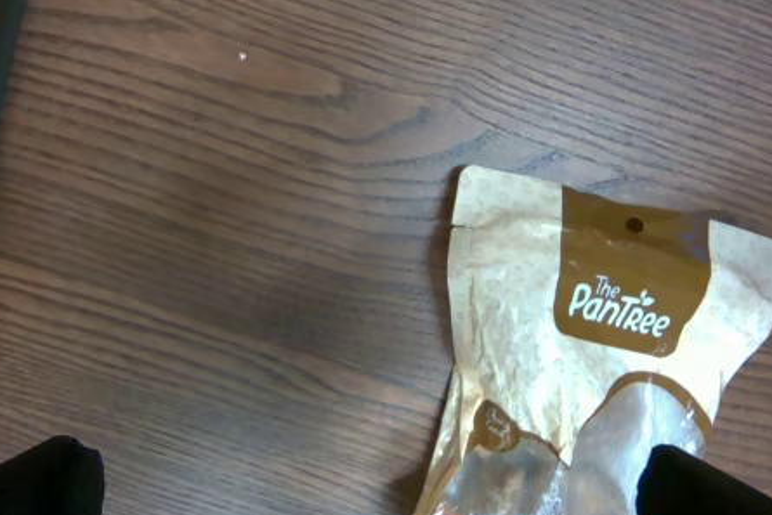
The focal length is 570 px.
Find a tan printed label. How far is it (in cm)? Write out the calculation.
Position in the image: (635, 264)
Opposite edges: (612, 346), (642, 207)
Size in pixels = sqrt((642 - 612)**2 + (346 - 207)**2) = 142 px
Actual size ~ 6.2 cm
Distance = focal length * actual size / size in pixels = 570 * 6.2 / 142 = 24.9 cm
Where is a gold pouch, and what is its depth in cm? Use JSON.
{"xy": [616, 297], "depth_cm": 22.8}
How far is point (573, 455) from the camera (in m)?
0.223
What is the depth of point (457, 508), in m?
0.236
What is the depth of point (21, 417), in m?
0.267
